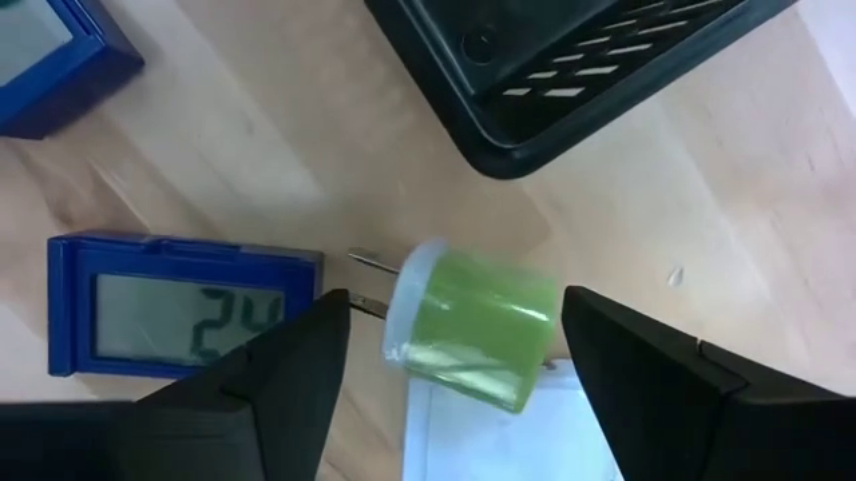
1. Where does the blue digital clock at pixel x=174, y=303 sit laterally compared with the fingertips in centimeters?
Left: 7.6 cm.
2. How far is the green-bodied plug adapter at pixel x=471, y=325 from my fingertips in centimeters?
Approximately 1.6 cm.
